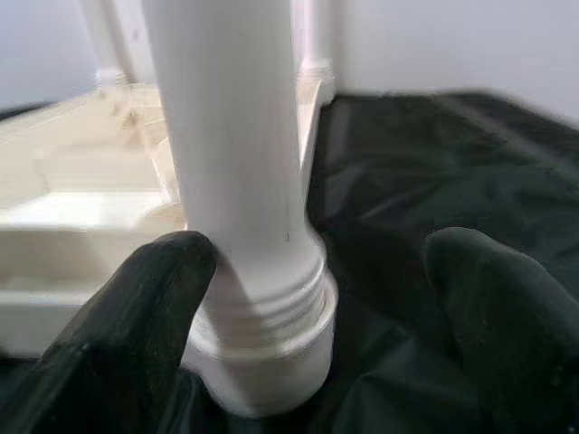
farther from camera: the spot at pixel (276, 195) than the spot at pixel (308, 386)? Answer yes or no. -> no
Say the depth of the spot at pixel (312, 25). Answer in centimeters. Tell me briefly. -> Depth: 54.5 cm.
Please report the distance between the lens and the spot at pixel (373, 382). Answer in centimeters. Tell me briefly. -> It's 12.8 cm away.
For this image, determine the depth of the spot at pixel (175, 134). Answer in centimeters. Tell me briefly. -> The camera is 9.3 cm from the spot at pixel (175, 134).
